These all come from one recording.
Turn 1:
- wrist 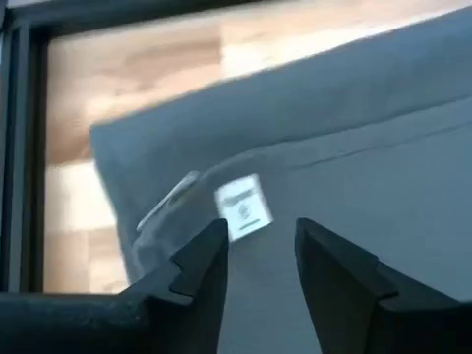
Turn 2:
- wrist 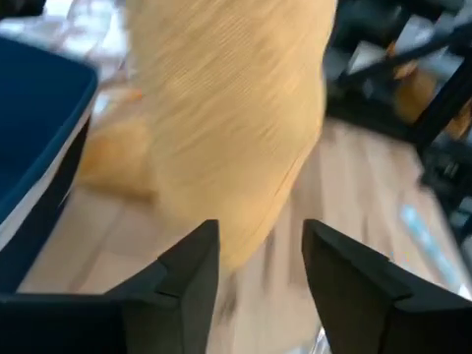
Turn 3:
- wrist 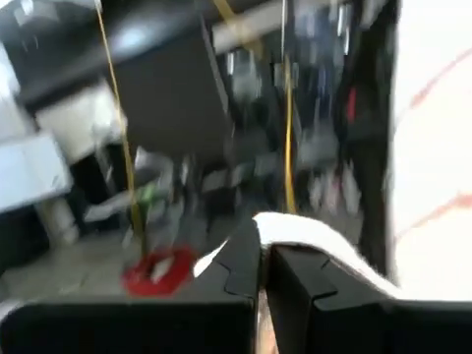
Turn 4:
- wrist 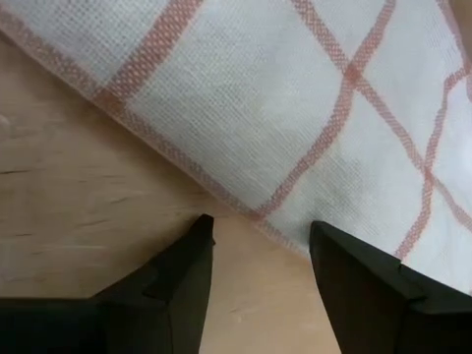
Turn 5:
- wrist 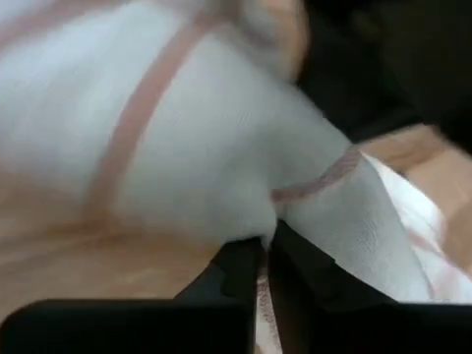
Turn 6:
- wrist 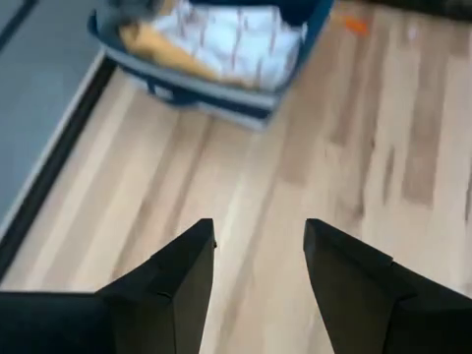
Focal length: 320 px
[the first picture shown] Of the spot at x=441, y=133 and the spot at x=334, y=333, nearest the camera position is the spot at x=334, y=333.
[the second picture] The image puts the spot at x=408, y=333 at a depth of 5.2 cm.
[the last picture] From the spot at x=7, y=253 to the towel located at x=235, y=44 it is 44.5 cm.
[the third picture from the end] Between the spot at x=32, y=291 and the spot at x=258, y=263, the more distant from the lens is the spot at x=258, y=263.
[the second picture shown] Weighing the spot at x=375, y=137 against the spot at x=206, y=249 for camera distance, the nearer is the spot at x=206, y=249.
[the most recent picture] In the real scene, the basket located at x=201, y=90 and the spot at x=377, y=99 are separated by 29.1 cm, point to point.
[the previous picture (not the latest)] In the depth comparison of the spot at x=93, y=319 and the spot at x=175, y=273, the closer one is the spot at x=93, y=319.
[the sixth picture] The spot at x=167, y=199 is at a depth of 46.4 cm.
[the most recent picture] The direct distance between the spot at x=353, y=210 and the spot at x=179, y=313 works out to 43.2 cm.
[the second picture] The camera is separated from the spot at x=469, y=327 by 4.1 cm.
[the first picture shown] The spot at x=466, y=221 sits 18.5 cm from the camera.
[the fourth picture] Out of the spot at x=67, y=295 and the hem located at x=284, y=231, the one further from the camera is the hem located at x=284, y=231.
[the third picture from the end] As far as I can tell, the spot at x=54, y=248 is 8.1 cm from the camera.
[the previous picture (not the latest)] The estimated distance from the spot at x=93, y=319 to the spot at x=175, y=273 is 9.4 cm.
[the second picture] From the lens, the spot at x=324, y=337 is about 29.2 cm away.
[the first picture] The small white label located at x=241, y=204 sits 18.6 cm from the camera.
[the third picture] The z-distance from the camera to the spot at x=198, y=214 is 350.4 cm.
